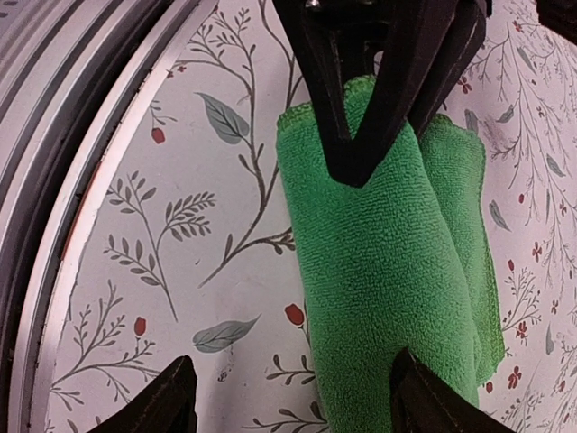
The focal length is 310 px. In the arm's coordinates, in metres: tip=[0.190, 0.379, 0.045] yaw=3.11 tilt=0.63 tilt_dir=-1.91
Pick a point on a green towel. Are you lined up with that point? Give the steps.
Green towel: pixel (395, 263)
Going straight down, the gripper lands at: (275, 343)
Gap right in the picture ≈ 0.031 m
Gap up in the picture ≈ 0.035 m
Picture right, in the arm's axes = (cos(yaw), sin(yaw)) = (cos(3.11), sin(3.11)) = (-1.000, 0.032)
Picture up, in the arm's axes = (-sin(yaw), cos(yaw)) = (-0.032, -1.000)
Move = gap right × picture right + gap up × picture up = 0.031 × (-1.000, 0.032) + 0.035 × (-0.032, -1.000) = (-0.032, -0.034) m
New position = tip + move = (0.190, 0.379) + (-0.032, -0.034) = (0.158, 0.345) m
Length of the move = √((-0.032)² + (-0.034)²) = 0.047 m
Lined up (within 0.02 m)? 0.047 ≥ 0.02, so no
